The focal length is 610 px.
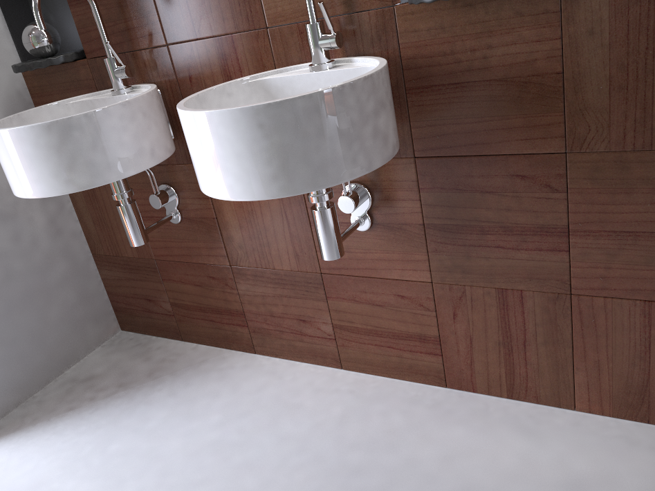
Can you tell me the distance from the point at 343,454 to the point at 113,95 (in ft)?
3.60

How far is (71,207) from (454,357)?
1353 millimetres

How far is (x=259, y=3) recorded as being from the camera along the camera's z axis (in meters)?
1.38

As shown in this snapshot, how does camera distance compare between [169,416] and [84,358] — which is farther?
[84,358]

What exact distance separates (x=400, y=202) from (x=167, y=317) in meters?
1.03

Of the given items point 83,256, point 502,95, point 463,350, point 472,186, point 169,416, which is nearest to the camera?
point 502,95

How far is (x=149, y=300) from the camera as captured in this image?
209cm

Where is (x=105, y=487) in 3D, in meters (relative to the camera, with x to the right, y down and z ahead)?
(-0.55, 0.60, 1.52)

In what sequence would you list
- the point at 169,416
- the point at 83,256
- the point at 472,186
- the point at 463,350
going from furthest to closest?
the point at 83,256 → the point at 169,416 → the point at 463,350 → the point at 472,186

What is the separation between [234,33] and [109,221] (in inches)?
33.5

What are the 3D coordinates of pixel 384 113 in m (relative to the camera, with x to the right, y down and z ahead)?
(0.10, -0.24, 1.12)

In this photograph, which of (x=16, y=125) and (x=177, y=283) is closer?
(x=16, y=125)

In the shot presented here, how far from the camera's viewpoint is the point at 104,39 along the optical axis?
158 centimetres

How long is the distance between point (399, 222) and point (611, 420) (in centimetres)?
66

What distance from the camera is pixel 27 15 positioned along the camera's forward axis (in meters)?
1.90

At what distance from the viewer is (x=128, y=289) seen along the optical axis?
2123 millimetres

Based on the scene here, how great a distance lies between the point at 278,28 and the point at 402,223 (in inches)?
20.8

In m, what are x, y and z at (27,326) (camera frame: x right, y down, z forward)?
(-0.96, 0.26, 1.94)

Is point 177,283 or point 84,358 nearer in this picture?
point 177,283

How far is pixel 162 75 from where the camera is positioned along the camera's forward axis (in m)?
1.61

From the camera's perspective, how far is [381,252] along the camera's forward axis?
152cm

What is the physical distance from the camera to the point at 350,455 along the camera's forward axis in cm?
146

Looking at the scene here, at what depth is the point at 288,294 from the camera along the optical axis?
175cm
